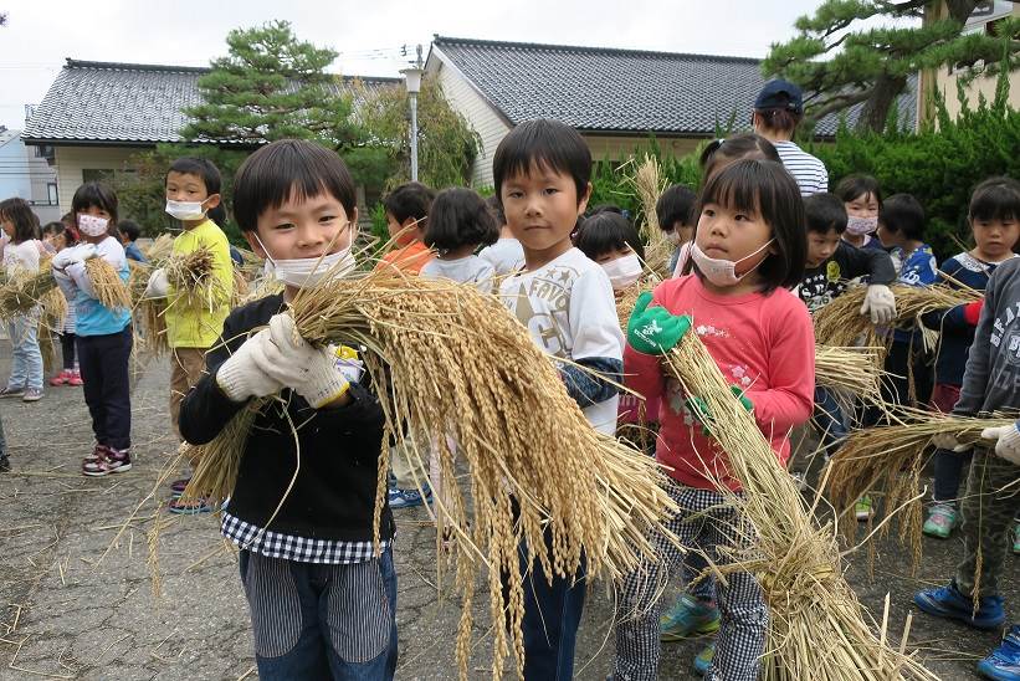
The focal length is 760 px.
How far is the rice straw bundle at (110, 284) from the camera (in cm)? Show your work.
Edges: (102, 258), (117, 311)
Real span ~ 30.1 cm
Span in pixels = sqrt((117 - 102)**2 + (311 - 258)**2) = 55 px
Depth = focal length * real span / span in pixels = 760 * 30.1 / 55 = 415.9 cm
